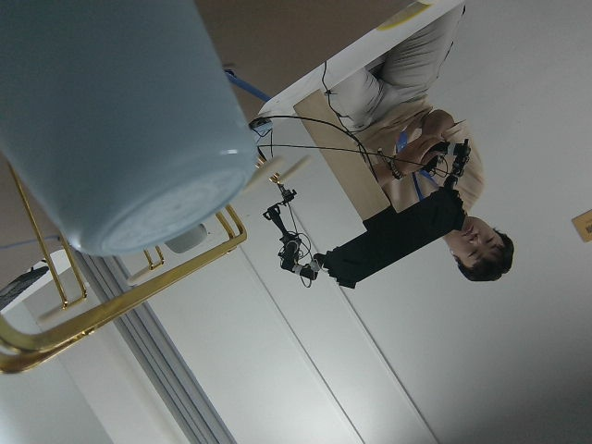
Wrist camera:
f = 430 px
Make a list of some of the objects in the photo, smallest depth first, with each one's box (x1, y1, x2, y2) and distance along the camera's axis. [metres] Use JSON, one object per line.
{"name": "light blue cup", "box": [0, 0, 255, 255], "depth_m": 0.101}
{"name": "gold metal cup rack", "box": [0, 205, 247, 373], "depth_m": 0.124}
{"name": "wooden board", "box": [295, 91, 390, 220], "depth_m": 1.249}

